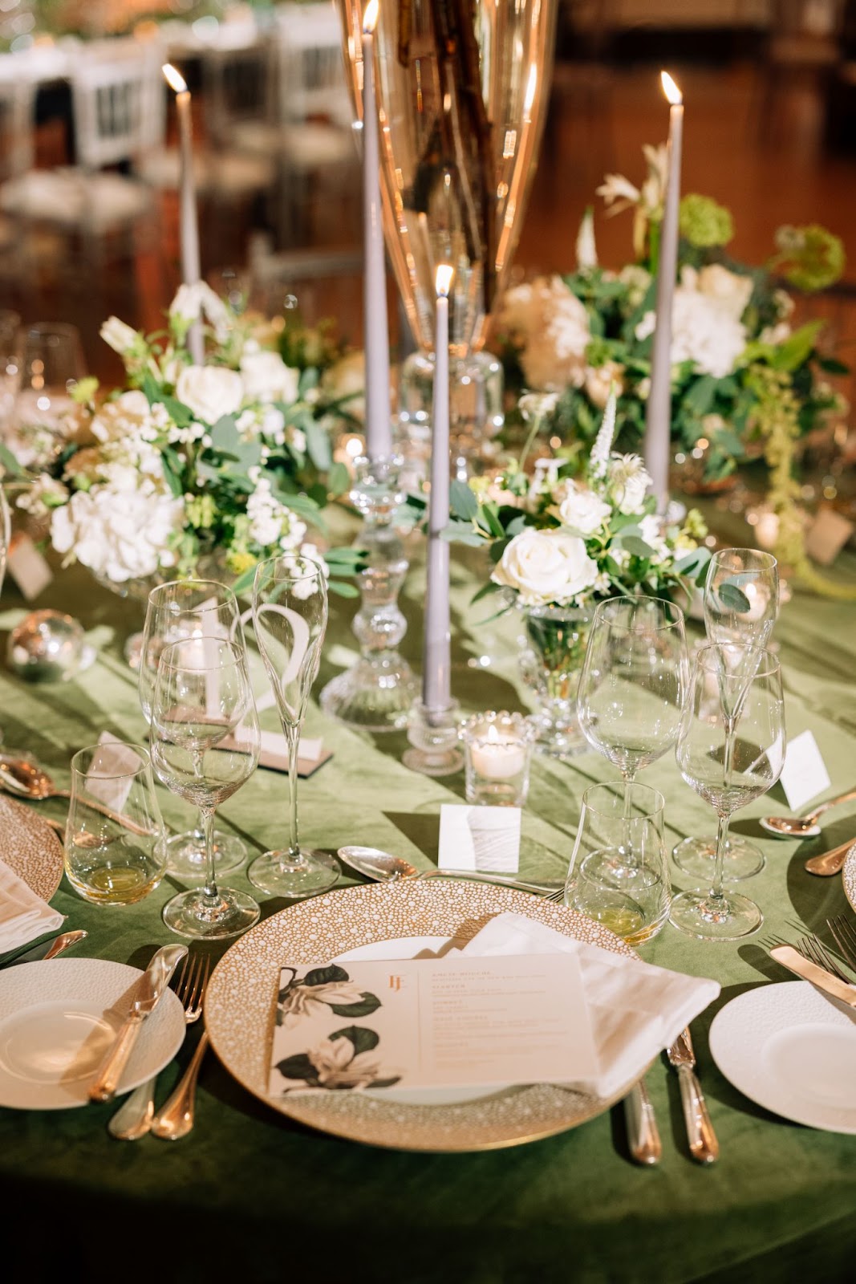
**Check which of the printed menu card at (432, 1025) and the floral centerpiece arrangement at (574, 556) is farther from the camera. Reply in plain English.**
Of the printed menu card at (432, 1025) and the floral centerpiece arrangement at (574, 556), the more remote from the camera is the floral centerpiece arrangement.

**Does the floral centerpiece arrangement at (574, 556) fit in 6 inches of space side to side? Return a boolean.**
False

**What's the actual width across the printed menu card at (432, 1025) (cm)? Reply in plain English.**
The printed menu card at (432, 1025) measures 8.2 centimetres across.

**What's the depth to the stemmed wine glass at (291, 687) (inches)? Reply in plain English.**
Along the camera's viewing axis, the stemmed wine glass at (291, 687) is 59.2 inches out.

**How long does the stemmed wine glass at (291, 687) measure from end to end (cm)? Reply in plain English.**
The actual length of the stemmed wine glass at (291, 687) is close to 25.0 centimetres.

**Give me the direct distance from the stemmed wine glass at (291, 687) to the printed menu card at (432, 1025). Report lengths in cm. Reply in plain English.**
The estimated distance from the printed menu card at (432, 1025) to the stemmed wine glass at (291, 687) is 29.9 centimetres.

